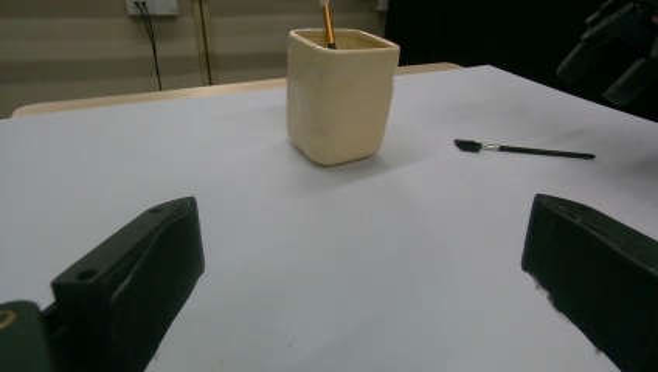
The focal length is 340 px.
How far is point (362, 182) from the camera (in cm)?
30.9
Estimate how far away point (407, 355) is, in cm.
17.9
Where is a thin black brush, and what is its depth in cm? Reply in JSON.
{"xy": [523, 149], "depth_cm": 38.4}
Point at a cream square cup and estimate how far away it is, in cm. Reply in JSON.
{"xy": [342, 93], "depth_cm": 27.7}
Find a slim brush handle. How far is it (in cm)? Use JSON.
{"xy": [328, 24], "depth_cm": 31.8}
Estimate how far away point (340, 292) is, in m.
0.208
